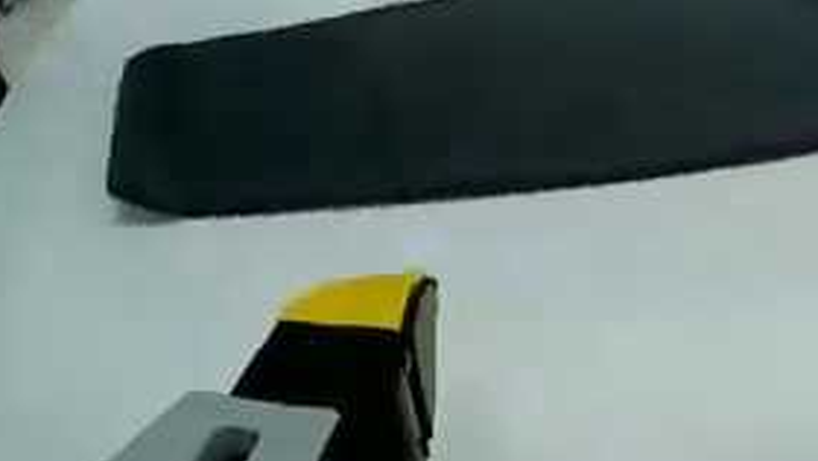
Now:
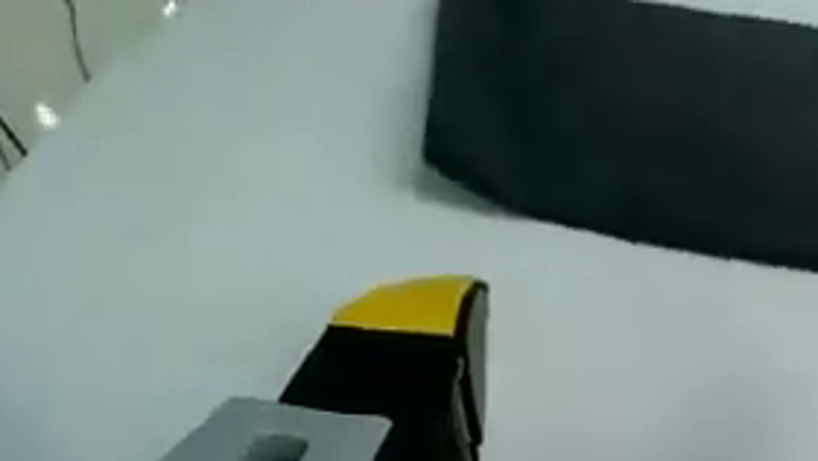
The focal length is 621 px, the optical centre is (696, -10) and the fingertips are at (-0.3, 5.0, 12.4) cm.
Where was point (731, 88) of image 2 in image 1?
[352, 72]
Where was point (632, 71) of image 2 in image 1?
[269, 85]
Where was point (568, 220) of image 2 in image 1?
[232, 211]
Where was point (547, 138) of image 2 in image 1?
[204, 156]
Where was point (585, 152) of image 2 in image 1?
[232, 157]
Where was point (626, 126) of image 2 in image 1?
[264, 129]
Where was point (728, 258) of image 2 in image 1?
[382, 204]
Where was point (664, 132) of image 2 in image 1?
[294, 124]
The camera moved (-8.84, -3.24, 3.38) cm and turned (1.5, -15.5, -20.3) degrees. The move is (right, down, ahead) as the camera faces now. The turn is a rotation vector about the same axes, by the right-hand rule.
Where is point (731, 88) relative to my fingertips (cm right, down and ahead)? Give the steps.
Match in image 1: (352, 72)
Lens distortion: too large to triangulate
Estimated depth ≈ 20.3 cm
Right of the camera = (x − centre x) × depth ÷ focal length = (731 − 696) × 20.3 ÷ 621 = 1.1 cm
Down from the camera = (y − centre y) × depth ÷ focal length = (88 − (-10)) × 20.3 ÷ 621 = 3.2 cm
Offset = (right, down, depth) − fingertips = (1.1, 3.2, 20.3) − (-0.3, 5.0, 12.4) = (1.4, -1.8, 7.9) cm
If I closed now, would that point be between the fingertips? no
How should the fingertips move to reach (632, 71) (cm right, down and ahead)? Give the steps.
Match in image 1: (269, 85)
Lens distortion: too large to triangulate
Estimated depth ≈ 19.4 cm
Right of the camera = (x − centre x) × depth ÷ focal length = (632 − 696) × 19.4 ÷ 621 = -2.0 cm
Down from the camera = (y − centre y) × depth ÷ focal length = (71 − (-10)) × 19.4 ÷ 621 = 2.5 cm
Offset = (right, down, depth) − fingertips = (-2.0, 2.5, 19.4) − (-0.3, 5.0, 12.4) = (-1.7, -2.5, 7.0) cm
If I closed now, would that point be between the fingertips? no
